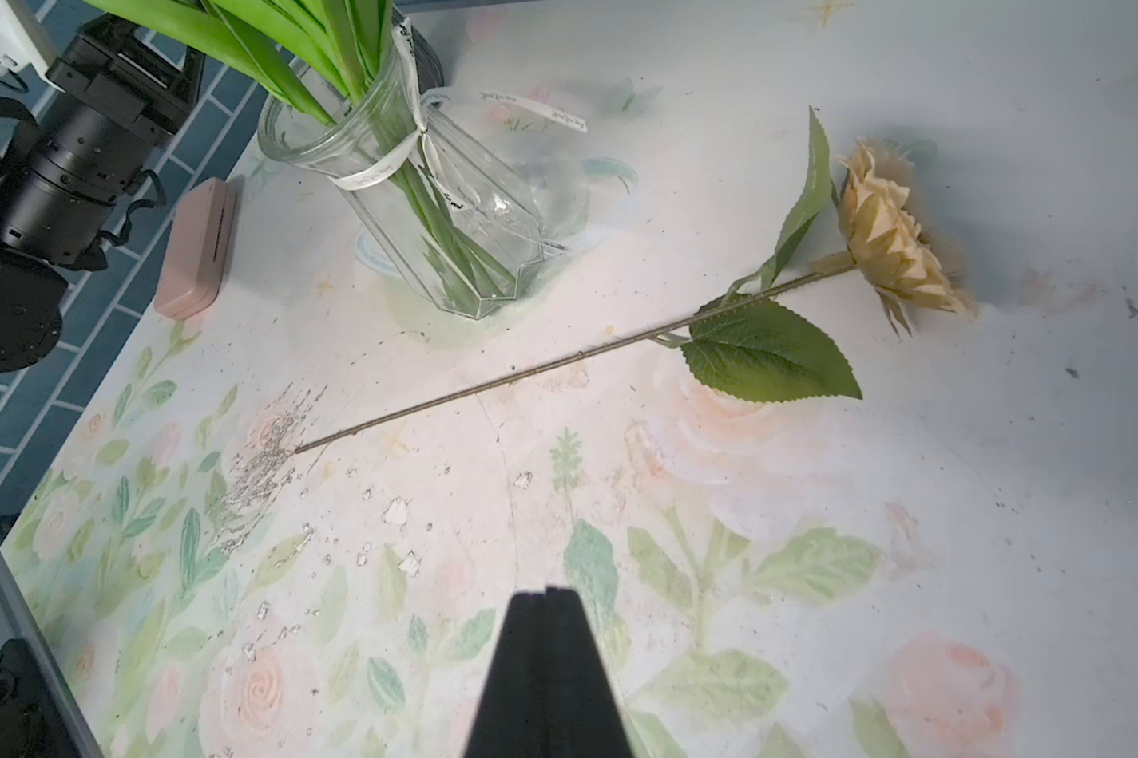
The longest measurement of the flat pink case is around sixteen centimetres.
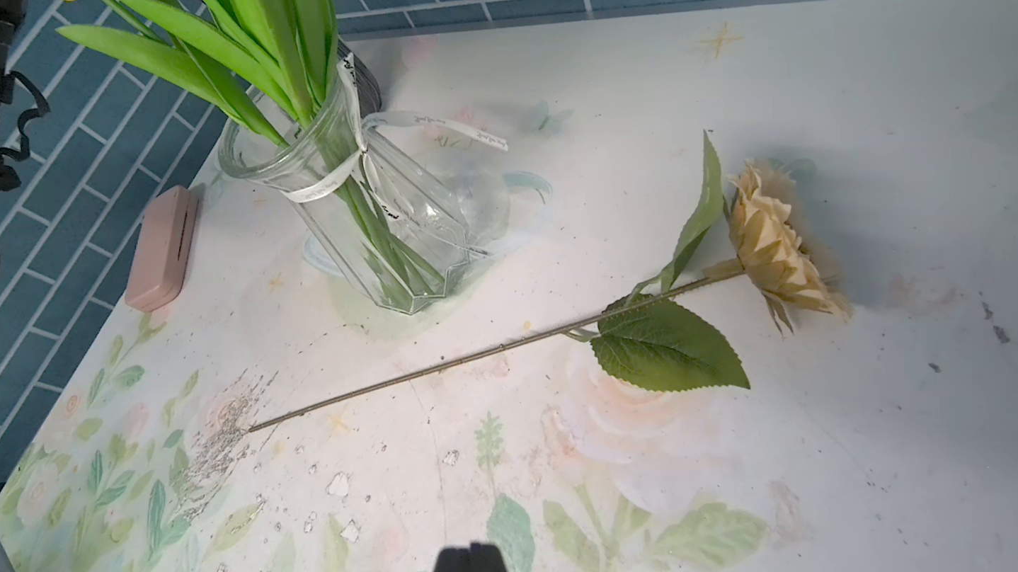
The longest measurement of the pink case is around sixteen centimetres.
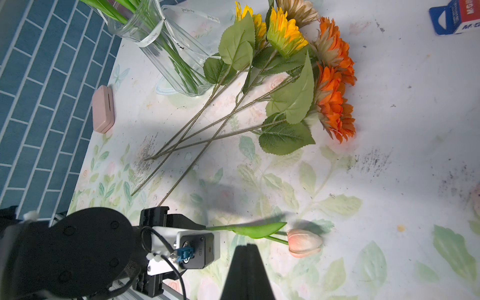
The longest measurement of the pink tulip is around five centimetres.
